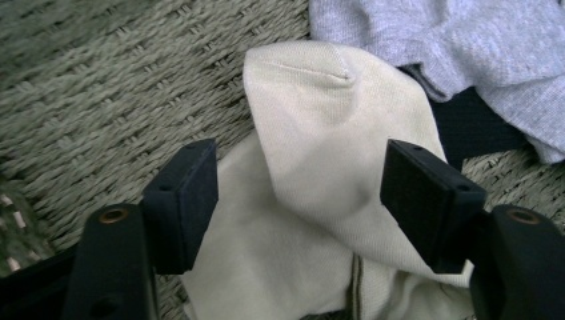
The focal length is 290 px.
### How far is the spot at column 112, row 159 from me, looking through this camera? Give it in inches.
5.4

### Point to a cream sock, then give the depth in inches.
column 320, row 200, 4.7 inches

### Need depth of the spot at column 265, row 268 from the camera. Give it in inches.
5.3

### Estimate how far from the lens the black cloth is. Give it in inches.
5.7

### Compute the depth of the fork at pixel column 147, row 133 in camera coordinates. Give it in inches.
Not found.

